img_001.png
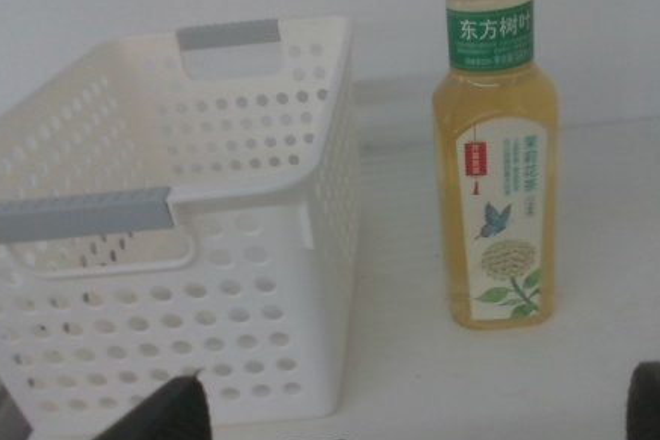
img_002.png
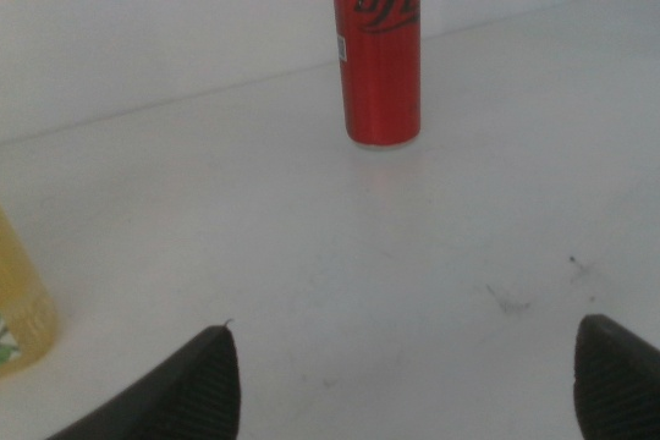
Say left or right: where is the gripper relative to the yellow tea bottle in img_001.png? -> Left.
